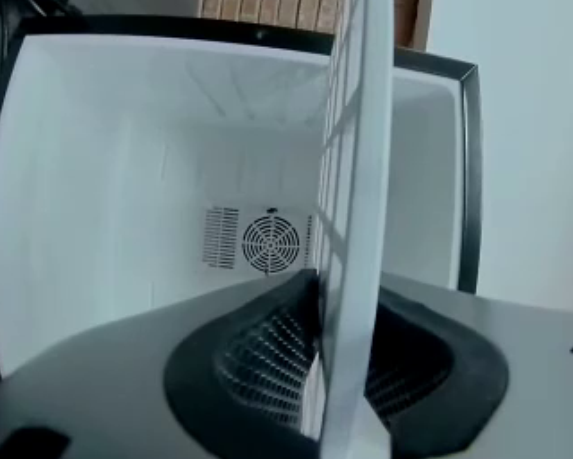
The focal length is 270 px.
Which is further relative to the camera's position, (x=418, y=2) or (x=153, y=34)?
(x=418, y=2)

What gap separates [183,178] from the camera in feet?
1.276

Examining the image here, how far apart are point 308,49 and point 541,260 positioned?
1.297 m

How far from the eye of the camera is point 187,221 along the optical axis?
39.9 cm

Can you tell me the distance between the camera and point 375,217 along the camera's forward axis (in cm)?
7.1

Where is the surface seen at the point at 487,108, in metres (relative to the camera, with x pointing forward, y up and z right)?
(0.602, 0.317, 0.591)

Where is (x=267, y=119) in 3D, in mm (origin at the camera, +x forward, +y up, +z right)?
(343, 146, -28)

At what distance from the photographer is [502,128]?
630mm

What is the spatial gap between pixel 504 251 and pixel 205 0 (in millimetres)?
1333

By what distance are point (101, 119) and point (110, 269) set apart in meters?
0.223

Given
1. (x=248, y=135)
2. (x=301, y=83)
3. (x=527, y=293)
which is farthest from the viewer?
(x=527, y=293)

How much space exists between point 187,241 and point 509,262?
3.593ft

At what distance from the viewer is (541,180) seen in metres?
0.717

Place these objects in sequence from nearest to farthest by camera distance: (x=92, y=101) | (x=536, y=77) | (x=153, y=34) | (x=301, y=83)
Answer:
(x=153, y=34)
(x=301, y=83)
(x=92, y=101)
(x=536, y=77)

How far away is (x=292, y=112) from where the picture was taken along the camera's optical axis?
30.0 cm

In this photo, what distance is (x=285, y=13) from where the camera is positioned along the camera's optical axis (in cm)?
61.1

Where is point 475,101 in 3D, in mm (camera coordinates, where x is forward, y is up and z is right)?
(180, 101, 164)

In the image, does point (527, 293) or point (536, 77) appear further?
point (527, 293)

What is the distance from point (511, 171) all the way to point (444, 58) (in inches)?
31.20

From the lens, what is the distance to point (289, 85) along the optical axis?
0.221 m

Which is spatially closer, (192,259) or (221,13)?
(192,259)

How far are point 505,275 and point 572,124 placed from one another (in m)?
0.630

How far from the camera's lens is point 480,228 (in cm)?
19.5
